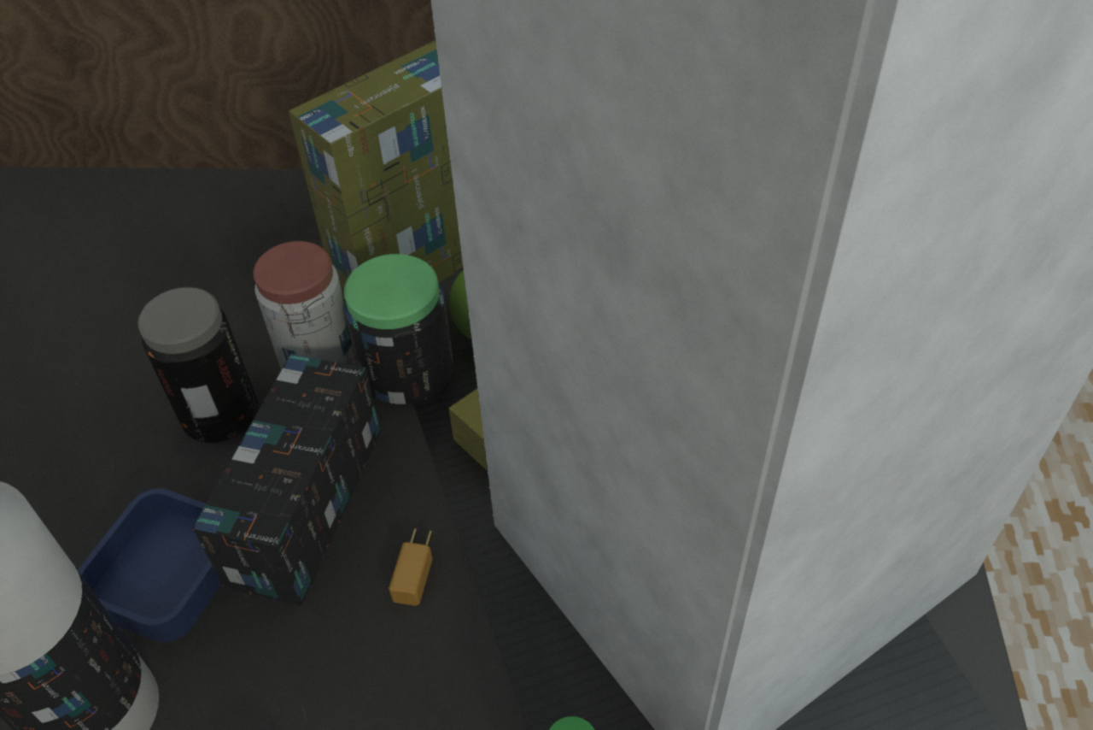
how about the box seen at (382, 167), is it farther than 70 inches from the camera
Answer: no
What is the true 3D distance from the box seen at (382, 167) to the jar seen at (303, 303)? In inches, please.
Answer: about 5.6 inches
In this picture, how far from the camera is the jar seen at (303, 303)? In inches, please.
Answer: about 33.5 inches
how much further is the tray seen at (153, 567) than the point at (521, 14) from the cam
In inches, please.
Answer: about 15.7 inches
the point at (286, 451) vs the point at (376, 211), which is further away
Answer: the point at (376, 211)
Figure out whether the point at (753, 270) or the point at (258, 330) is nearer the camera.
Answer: the point at (753, 270)
